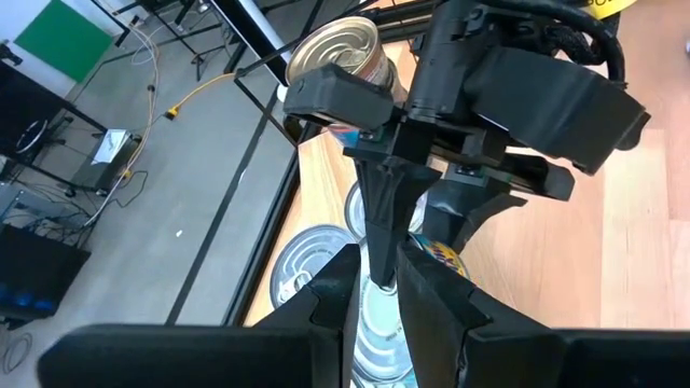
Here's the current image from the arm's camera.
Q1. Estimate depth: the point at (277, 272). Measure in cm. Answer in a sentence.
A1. The picture puts the point at (277, 272) at a depth of 29.7 centimetres.

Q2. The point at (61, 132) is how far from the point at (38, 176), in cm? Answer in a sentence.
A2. Measured point to point, the point at (38, 176) and the point at (61, 132) are 67.4 centimetres apart.

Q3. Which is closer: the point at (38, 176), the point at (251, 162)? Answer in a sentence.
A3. Checking the point at (38, 176) against the point at (251, 162), the one with less depth is the point at (251, 162).

